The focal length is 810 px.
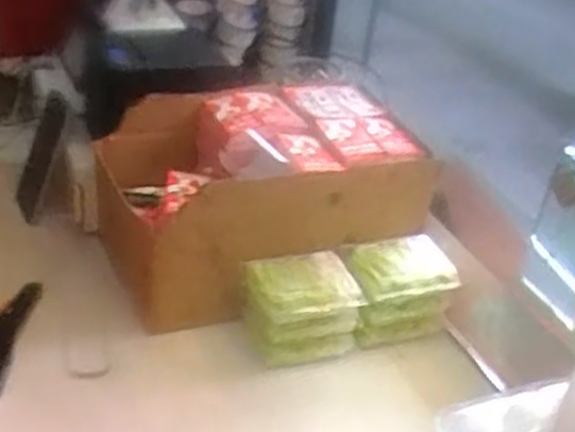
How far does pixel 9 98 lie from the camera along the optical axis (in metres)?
1.165

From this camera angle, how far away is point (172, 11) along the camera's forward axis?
1016 mm

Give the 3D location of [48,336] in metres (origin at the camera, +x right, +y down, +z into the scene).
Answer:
(-0.251, 0.126, 0.845)

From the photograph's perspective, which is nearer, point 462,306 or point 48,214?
point 462,306

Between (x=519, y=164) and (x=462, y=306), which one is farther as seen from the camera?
(x=519, y=164)

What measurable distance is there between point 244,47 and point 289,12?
2.96 inches

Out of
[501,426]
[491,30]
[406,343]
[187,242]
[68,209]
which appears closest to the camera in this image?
[501,426]

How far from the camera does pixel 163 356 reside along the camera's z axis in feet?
2.778

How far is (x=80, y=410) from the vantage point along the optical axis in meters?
0.785

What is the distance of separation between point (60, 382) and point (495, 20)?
749mm

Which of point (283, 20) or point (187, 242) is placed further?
point (283, 20)

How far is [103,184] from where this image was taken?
0.941 meters

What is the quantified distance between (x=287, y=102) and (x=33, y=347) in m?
0.390

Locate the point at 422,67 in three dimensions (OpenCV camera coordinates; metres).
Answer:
(0.183, -0.201, 1.102)

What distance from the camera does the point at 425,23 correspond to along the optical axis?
1.064m

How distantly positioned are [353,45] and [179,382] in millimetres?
497

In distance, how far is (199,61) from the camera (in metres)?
0.908

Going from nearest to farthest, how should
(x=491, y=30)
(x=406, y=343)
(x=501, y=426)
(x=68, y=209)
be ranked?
(x=501, y=426)
(x=406, y=343)
(x=68, y=209)
(x=491, y=30)

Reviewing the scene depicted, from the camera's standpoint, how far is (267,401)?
31.32 inches

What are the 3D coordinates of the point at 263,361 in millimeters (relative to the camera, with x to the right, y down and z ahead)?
(-26, 150, 843)

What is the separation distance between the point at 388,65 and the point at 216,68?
26.4 centimetres

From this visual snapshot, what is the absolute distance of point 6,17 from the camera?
1.381 metres

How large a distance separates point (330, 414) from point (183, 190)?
289 mm
